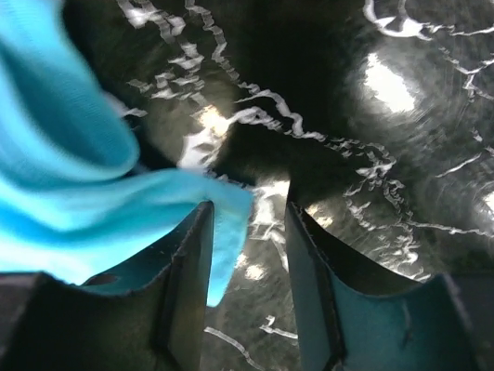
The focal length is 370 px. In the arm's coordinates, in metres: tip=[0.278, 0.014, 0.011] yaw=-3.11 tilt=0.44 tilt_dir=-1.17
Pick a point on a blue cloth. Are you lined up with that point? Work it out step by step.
Blue cloth: at (43, 152)
Where the gripper would land: (249, 207)
Gap right in the picture ~ -0.073 m
Gap up in the picture ~ 0.029 m
Picture right, in the arm's axes = (cos(yaw), sin(yaw)) = (cos(-3.11), sin(-3.11)) = (-1.000, -0.032)
Picture up, in the arm's axes = (-sin(yaw), cos(yaw)) = (0.032, -1.000)
Move = gap right * picture right + gap up * picture up = -0.073 * (-1.000, -0.032) + 0.029 * (0.032, -1.000) = (0.074, -0.027) m
Target = tip + move = (0.278, 0.014) + (0.074, -0.027) = (0.352, -0.013) m
Distance to move = sqrt(0.074**2 + (-0.027)**2) = 0.079 m
Lined up (within 0.02 m)? 0.079 >= 0.02, so no
